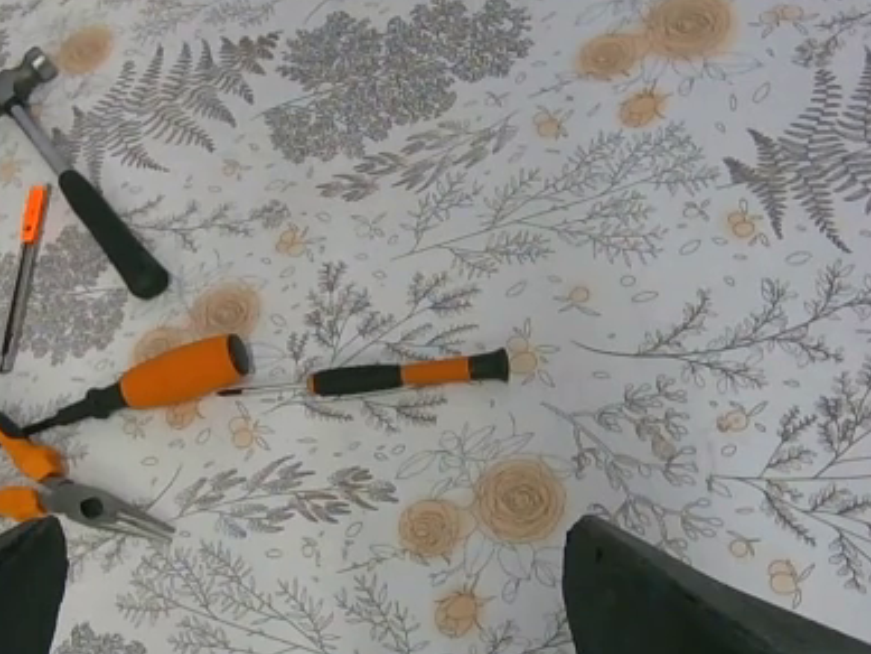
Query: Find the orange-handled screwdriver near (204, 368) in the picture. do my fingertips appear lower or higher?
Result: In the picture, the fingertips appear lower than the orange-handled screwdriver near (204, 368).
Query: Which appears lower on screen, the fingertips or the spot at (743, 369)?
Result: In the photo, the fingertips appear lower than the spot at (743, 369).
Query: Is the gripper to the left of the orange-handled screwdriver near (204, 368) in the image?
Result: No.
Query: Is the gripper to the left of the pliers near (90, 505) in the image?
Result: No.
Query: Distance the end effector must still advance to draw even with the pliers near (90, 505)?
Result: 168 millimeters or so.
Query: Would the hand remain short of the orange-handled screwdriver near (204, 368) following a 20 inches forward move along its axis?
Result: No.
